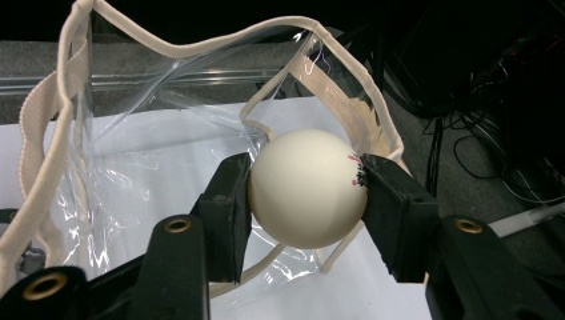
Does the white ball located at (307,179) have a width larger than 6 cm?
Nope
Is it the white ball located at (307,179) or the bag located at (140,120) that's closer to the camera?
The white ball
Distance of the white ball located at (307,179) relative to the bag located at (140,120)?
About 36.0 cm
